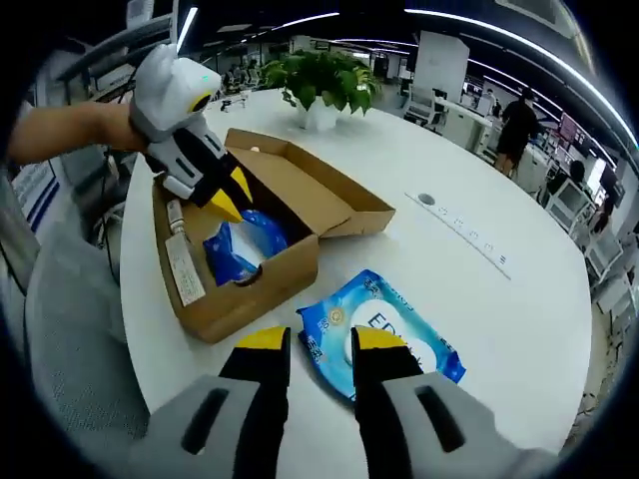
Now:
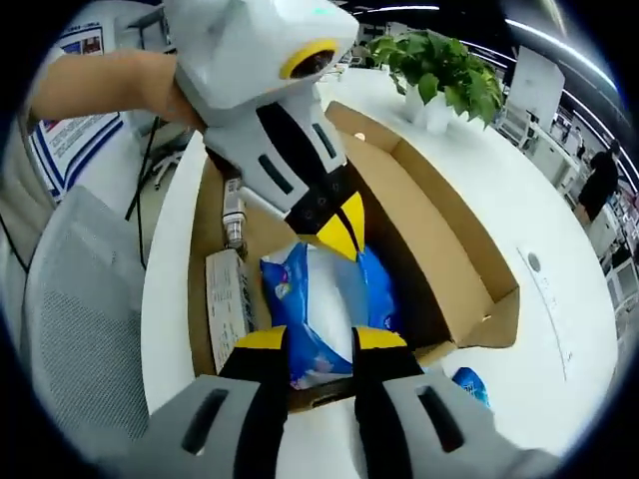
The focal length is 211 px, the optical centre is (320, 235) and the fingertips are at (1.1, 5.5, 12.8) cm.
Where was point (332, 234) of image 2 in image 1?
[221, 200]
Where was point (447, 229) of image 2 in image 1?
[322, 187]
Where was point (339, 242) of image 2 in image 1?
[227, 206]
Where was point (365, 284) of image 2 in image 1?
[266, 235]
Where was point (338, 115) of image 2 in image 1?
[236, 137]
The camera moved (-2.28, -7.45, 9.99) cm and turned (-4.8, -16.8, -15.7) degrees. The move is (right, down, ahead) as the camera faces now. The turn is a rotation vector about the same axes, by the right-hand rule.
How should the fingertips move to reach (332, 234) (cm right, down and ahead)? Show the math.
Same point in image 1: (221, 200)
Lens distortion: too large to triangulate
Estimated depth ≈ 13.3 cm
Right of the camera = (x − centre x) × depth / focal length = (332 − 320) × 13.3 / 211 = 0.8 cm
Down from the camera = (y − centre y) × depth / focal length = (234 − 235) × 13.3 / 211 = -0.1 cm
Offset = (right, down, depth) − fingertips = (0.8, -0.1, 13.3) − (1.1, 5.5, 12.8) = (-0.3, -5.6, 0.5) cm
Between the fingers? no
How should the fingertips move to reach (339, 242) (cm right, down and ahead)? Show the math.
Same point in image 1: (227, 206)
Lens distortion: too large to triangulate
Estimated depth ≈ 13.7 cm
Right of the camera = (x − centre x) × depth / focal length = (339 − 320) × 13.7 / 211 = 1.2 cm
Down from the camera = (y − centre y) × depth / focal length = (242 − 235) × 13.7 / 211 = 0.5 cm
Offset = (right, down, depth) − fingertips = (1.2, 0.5, 13.7) − (1.1, 5.5, 12.8) = (0.1, -5.0, 0.9) cm
Between the fingers? no
